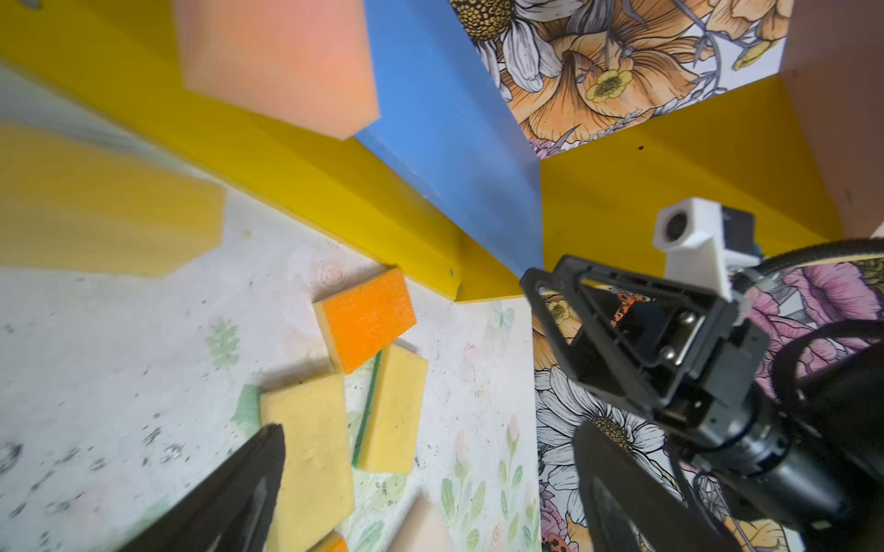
Q1. Reading across the image the way English is read, which one comes earlier, the peach sponge at (277,62) or the small yellow sponge at (95,210)?
A1. The small yellow sponge

Q2. To slide the peach sponge at (277,62) horizontally in the image until it touches the small yellow sponge at (95,210), which way does the peach sponge at (277,62) move, right or left?
A2. Left

